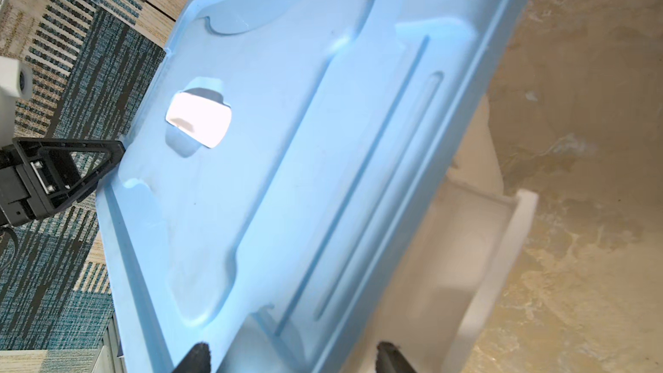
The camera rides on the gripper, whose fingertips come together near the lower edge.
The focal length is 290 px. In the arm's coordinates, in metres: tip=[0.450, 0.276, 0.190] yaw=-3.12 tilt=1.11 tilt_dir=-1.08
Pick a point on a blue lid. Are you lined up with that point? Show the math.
Blue lid: at (335, 50)
Going straight down, the gripper lands at: (291, 363)
Offset right in the image ~ 0.032 m
Offset up in the image ~ 0.104 m
Image right, in the arm's axes = (cos(yaw), sin(yaw)) = (cos(-3.12), sin(-3.12)) = (-1.000, -0.022)
Image up, in the arm's axes = (-sin(yaw), cos(yaw)) = (0.022, -1.000)
Move = offset right * image right + offset up * image up = 0.032 * (-1.000, -0.022) + 0.104 * (0.022, -1.000) = (-0.030, -0.105) m
New position = tip + move = (0.450, 0.276) + (-0.030, -0.105) = (0.420, 0.171) m
Length of the move = sqrt((-0.030)**2 + (-0.105)**2) = 0.109 m
Lined up (within 0.02 m)? 0.109 >= 0.02, so no
